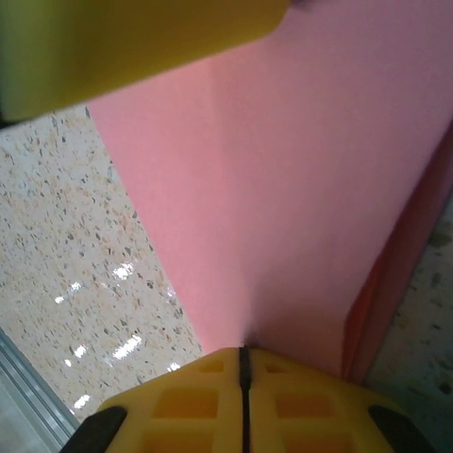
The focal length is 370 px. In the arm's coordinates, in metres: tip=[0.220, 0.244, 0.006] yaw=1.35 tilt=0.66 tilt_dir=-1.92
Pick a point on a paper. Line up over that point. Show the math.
Paper: at (315, 189)
Spot straight below the gripper: (249, 364)
Gap right in the picture ≈ 0.016 m
Gap up in the picture ≈ 0.050 m
Picture right, in the arm's axes = (cos(yaw), sin(yaw)) = (cos(1.35), sin(1.35)) = (0.219, 0.976)
Picture up, in the arm's axes = (-sin(yaw), cos(yaw)) = (-0.976, 0.219)
Move = gap right · picture right + gap up · picture up = 0.016 · (0.219, 0.976) + 0.050 · (-0.976, 0.219) = (-0.045, 0.027) m
New position = tip + move = (0.220, 0.244) + (-0.045, 0.027) = (0.175, 0.271) m
Length of the move = √((-0.045)² + 0.027²) = 0.052 m
Already lined up (within 0.02 m)? 0.052 ≥ 0.02, so no
